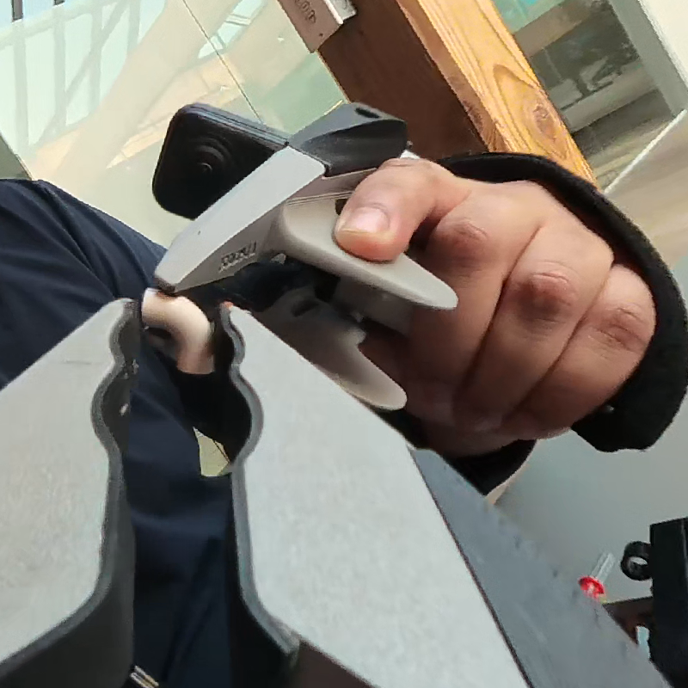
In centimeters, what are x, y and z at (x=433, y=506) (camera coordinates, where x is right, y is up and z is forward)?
(1.0, -2.1, 9.0)

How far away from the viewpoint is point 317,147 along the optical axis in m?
0.193

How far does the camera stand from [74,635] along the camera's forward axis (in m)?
0.064

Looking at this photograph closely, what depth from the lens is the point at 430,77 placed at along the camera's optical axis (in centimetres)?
104.8

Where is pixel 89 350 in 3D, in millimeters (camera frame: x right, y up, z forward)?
(-43, -1, 109)

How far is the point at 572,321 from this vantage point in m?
0.208

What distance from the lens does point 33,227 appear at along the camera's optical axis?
0.421m

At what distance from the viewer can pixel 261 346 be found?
0.118 meters

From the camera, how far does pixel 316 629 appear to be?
0.070 metres

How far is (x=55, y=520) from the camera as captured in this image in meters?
0.076

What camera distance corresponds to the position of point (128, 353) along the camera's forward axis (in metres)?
0.115
